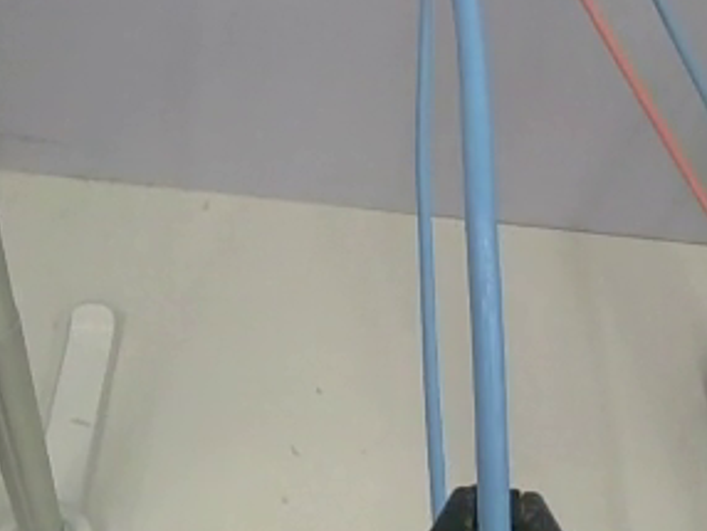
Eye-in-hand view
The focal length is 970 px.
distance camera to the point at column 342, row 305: 77.0 cm
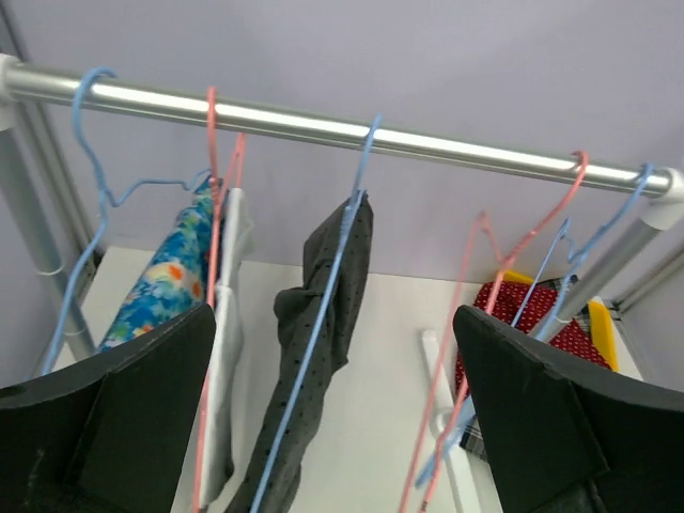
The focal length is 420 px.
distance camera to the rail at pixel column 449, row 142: 26.9 cm
